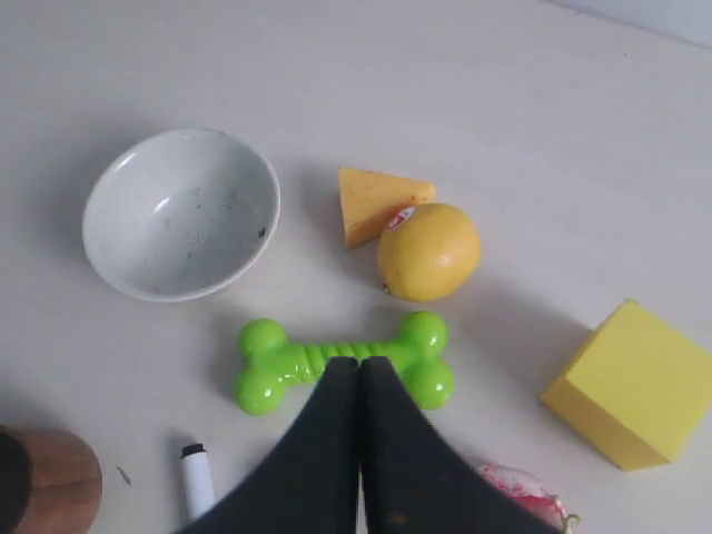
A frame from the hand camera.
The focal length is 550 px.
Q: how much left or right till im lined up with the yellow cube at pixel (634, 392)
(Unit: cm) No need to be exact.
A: Around 14 cm right.
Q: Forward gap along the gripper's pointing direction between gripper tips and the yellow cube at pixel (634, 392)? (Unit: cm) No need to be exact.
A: 13 cm ahead.
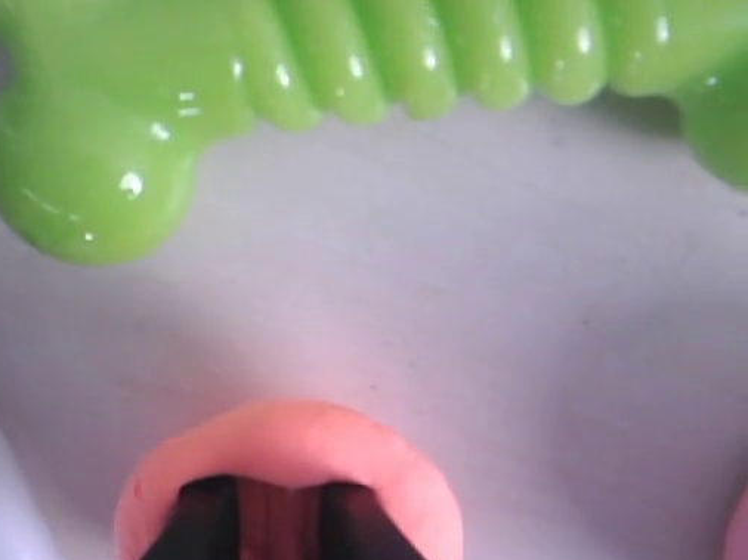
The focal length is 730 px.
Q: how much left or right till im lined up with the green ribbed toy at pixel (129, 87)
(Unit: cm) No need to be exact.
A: Around 2 cm left.
